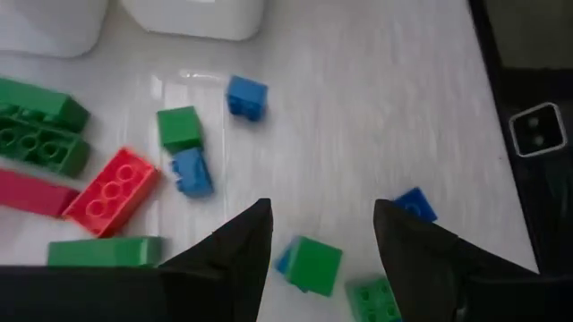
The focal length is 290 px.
Please give distance of the spot at (80, 25) from the small green block at pixel (316, 264). Answer in inches. No need to be exact.

11

Need the farther of the small green block at pixel (316, 264) and the spot at (310, 27) from the camera.

spot at (310, 27)

How far would I have to move to get from the spot at (20, 152) to the spot at (310, 27) in a straight line (inches)? No need to be exact.

11

please estimate depth for the spot at (261, 91)
Answer in inches. No need to be exact.

10

What's the camera's distance to the spot at (58, 81) (inches)? No need to be exact.

10

please estimate depth for the spot at (196, 210)
Answer in inches. No need to be exact.

9

Distance between the spot at (58, 81) and the spot at (261, 91) please
Answer in inches. No need to be exact.

7

Camera distance of the spot at (423, 291) (inches)? No need to be exact.

3

